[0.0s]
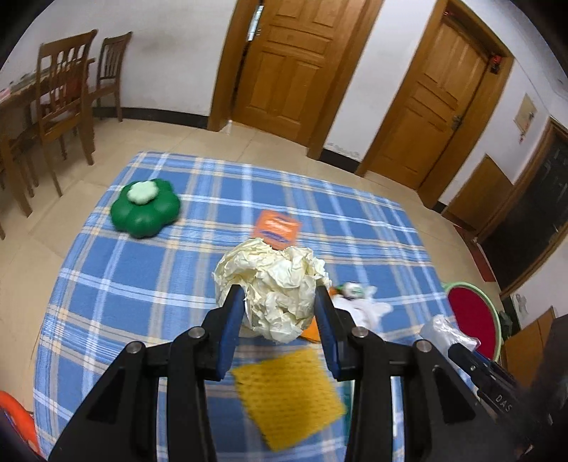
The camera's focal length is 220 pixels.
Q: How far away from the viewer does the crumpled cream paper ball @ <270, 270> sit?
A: 113 mm or so.
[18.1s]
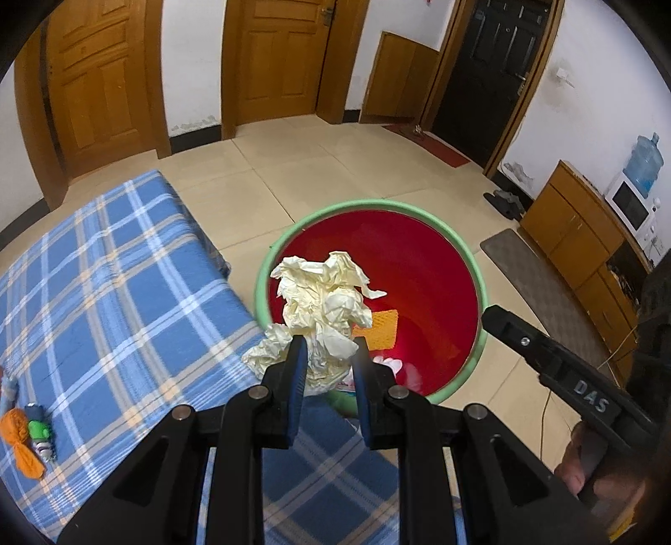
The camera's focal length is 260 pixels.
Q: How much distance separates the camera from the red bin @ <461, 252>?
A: Somewhere near 275 mm.
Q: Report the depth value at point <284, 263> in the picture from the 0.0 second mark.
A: Approximately 117 mm.
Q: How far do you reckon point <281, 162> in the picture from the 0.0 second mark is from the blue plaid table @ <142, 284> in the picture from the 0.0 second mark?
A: 1495 mm or so.
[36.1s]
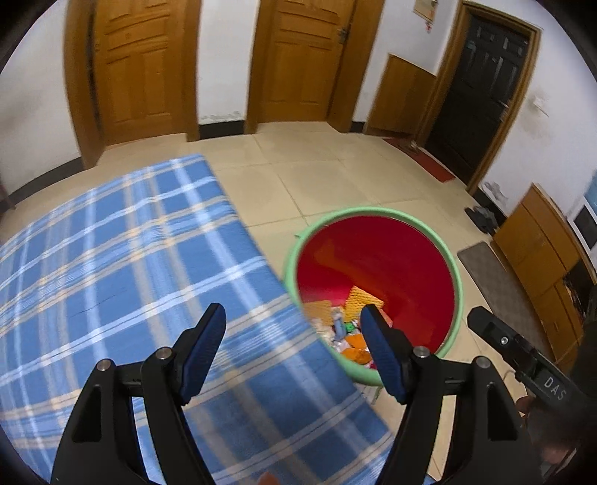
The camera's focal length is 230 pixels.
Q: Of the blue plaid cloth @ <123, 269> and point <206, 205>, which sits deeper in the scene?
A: Point <206, 205> is further.
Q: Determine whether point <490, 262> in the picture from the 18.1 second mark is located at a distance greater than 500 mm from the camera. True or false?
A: true
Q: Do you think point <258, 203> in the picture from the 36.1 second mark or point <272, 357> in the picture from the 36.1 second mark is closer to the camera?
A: Point <272, 357> in the picture from the 36.1 second mark, it seems.
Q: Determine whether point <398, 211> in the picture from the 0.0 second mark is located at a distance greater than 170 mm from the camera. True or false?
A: true
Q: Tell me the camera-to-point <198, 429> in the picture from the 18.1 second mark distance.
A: 62 mm.
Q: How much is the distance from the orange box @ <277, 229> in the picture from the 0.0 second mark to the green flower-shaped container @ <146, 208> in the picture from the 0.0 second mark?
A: Roughly 154 mm in a straight line.
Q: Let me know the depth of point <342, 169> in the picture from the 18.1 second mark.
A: About 1389 mm.
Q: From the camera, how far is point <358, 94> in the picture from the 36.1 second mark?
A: Roughly 1630 mm.
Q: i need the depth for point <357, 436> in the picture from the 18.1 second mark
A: Roughly 138 mm.
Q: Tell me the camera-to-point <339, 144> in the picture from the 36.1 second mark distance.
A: I'd say 1725 mm.
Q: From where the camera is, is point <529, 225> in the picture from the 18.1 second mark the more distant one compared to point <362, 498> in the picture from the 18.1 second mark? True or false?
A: true
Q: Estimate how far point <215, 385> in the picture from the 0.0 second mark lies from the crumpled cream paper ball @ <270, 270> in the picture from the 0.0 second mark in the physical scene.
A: I'd say 124 mm.
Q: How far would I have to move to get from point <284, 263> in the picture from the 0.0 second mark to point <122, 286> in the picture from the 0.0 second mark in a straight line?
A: Roughly 177 mm in a straight line.
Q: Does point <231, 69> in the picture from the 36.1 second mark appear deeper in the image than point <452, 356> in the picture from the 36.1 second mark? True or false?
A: true
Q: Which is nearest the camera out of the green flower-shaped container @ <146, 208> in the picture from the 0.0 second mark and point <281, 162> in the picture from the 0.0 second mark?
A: Closer: the green flower-shaped container @ <146, 208> in the picture from the 0.0 second mark
